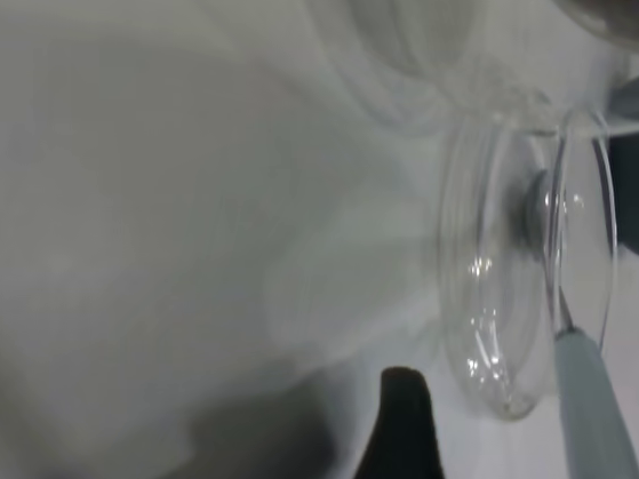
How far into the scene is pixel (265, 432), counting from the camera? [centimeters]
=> Roughly 11.6cm
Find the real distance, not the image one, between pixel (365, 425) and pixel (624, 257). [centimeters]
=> Roughly 28.9cm
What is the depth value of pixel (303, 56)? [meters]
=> Roughly 0.124m
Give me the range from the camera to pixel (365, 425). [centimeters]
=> Roughly 14.4cm
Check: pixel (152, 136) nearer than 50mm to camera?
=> No
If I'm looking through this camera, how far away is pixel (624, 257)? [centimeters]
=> Roughly 38.5cm
